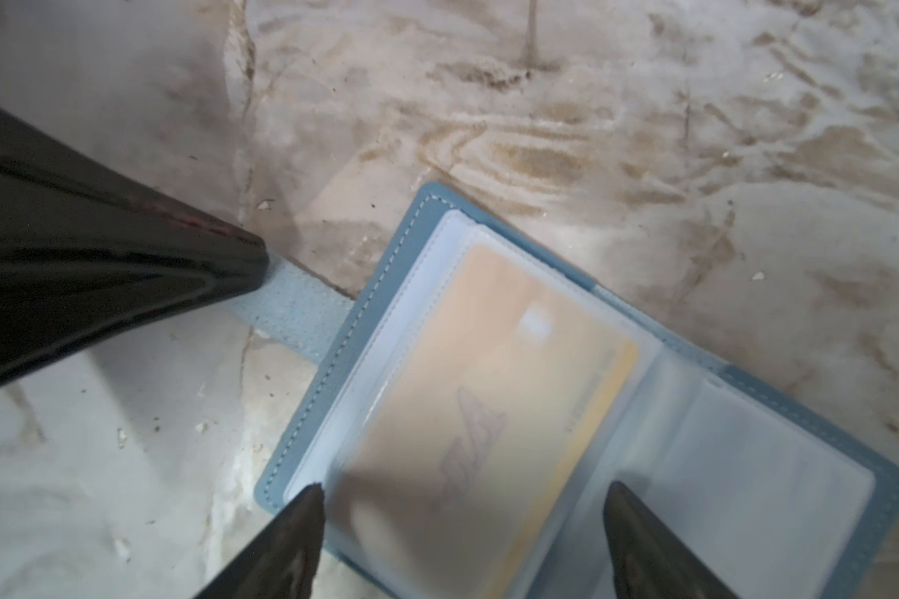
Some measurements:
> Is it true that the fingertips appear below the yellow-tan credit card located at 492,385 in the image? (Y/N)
Y
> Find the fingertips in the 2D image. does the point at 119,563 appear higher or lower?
lower
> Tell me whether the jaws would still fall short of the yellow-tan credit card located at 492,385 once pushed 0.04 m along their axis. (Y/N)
N
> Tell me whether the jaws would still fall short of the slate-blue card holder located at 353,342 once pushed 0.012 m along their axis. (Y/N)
Y
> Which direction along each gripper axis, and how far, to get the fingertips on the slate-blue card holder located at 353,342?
left: 0.031 m, up: 0.033 m, forward: 0.024 m
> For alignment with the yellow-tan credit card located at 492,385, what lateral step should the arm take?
right: 0.009 m
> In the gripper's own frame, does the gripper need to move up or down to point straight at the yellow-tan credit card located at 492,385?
up
